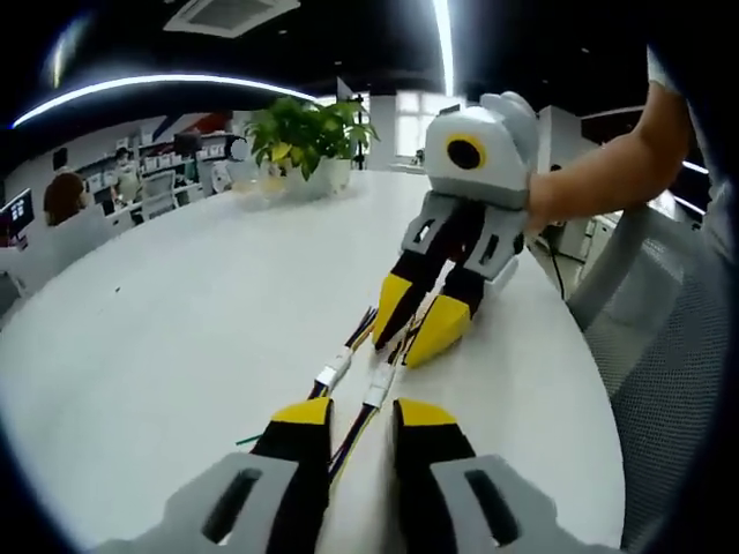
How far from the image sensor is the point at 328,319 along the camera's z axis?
20.3cm

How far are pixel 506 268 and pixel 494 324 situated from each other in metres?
0.084

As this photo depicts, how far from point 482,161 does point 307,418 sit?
17.1 centimetres

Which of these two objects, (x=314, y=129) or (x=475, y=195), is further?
(x=314, y=129)

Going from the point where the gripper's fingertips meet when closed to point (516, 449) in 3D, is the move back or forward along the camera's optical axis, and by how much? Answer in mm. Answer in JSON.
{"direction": "back", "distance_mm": 25}

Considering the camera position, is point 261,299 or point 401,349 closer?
point 401,349

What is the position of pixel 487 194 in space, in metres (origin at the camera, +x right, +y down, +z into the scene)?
(0.087, -0.066, 0.147)

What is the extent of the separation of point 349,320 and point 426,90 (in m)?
6.098

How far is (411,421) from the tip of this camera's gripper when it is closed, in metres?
0.043

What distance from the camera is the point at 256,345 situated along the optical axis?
0.562 ft

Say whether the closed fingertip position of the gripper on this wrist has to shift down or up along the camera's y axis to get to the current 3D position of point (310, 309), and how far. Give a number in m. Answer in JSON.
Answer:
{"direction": "up", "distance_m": 0.031}

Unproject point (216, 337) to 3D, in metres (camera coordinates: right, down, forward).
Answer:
(-0.125, 0.041, 0.174)

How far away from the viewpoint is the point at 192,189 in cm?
219.9

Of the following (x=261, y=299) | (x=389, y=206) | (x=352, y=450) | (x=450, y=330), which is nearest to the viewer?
(x=352, y=450)

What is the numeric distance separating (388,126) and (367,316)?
5.908 m

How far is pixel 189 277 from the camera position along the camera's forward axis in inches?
10.20

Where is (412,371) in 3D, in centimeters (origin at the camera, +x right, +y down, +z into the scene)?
(3.2, 5.6, 15.8)

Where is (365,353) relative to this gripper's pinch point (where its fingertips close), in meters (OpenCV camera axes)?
(0.003, -0.003, 0.047)

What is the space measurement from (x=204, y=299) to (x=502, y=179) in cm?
28.8

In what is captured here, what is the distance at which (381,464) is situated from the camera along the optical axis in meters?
0.101

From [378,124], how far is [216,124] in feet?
13.023

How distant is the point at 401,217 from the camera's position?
491 mm

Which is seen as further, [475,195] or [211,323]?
[211,323]

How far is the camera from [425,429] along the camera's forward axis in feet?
0.261

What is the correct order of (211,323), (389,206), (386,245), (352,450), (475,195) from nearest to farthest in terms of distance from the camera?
(352,450) < (475,195) < (211,323) < (386,245) < (389,206)

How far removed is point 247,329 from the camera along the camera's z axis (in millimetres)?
186

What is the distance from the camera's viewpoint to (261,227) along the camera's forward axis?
1.401ft
